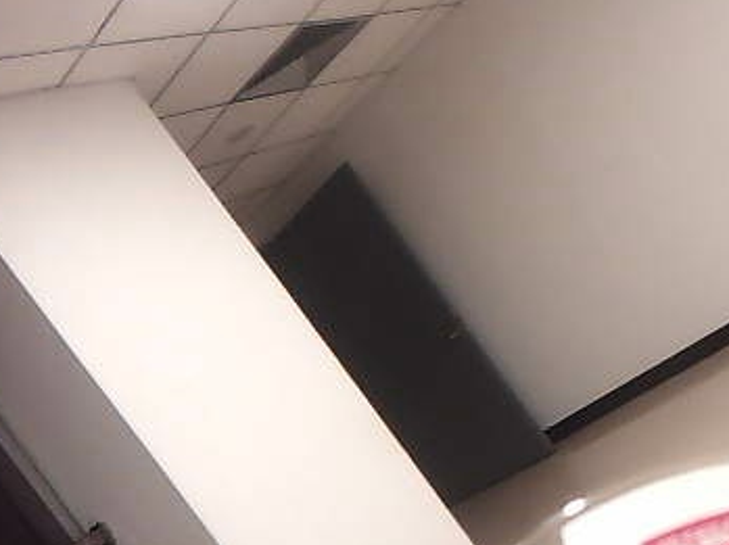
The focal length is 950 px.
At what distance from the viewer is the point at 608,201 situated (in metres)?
4.89

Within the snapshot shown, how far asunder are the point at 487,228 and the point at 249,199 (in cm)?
157.8

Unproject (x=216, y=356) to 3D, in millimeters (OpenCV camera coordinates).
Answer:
(-515, 296, 3403)

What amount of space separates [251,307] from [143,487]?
78.8 cm

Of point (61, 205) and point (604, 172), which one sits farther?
point (604, 172)

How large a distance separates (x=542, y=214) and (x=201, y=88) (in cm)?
187.9

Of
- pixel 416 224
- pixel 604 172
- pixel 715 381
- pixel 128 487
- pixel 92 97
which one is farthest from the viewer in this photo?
pixel 416 224

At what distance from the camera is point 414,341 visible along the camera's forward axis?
18.501 ft

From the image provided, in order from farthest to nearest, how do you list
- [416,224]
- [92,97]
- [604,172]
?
[416,224] > [604,172] > [92,97]

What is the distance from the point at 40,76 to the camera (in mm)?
3511

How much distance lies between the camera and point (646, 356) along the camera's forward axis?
4.95m

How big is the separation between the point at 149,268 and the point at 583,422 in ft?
9.08

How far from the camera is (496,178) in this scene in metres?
5.20

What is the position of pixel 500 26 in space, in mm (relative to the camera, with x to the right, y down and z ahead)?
(707, -1272, 4994)

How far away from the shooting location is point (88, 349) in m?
3.17

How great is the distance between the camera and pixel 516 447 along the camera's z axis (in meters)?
5.40

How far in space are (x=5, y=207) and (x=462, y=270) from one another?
2748 millimetres

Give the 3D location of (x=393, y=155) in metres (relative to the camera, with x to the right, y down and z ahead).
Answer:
(0.171, -0.664, 5.502)

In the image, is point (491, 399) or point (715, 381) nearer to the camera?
point (715, 381)

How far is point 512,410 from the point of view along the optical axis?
17.584ft

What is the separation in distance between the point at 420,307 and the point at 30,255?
272.6 centimetres

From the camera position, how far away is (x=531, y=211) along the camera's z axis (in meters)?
5.13

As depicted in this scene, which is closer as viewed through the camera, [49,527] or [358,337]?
[49,527]
